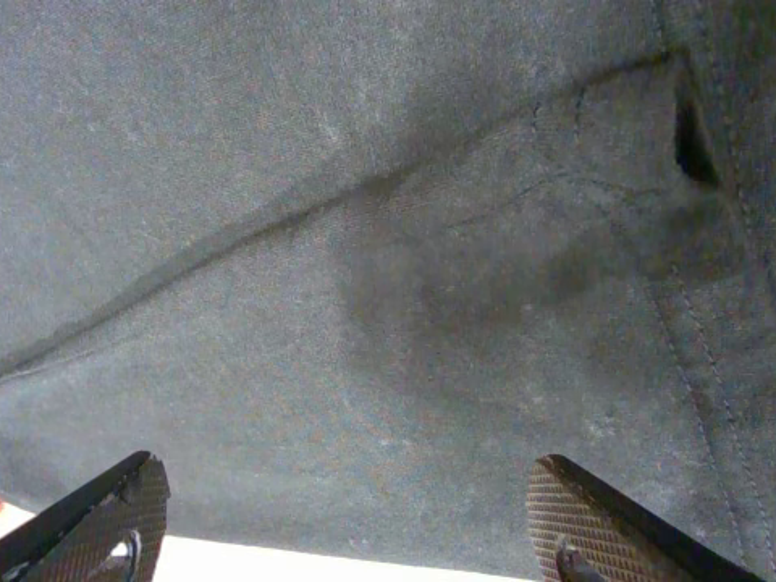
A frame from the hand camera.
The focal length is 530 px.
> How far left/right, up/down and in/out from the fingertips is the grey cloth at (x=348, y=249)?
Right: 0.000 m, up: 0.025 m and forward: 0.054 m.
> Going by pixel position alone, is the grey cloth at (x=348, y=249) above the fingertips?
Yes.
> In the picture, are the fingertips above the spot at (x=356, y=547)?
Yes.
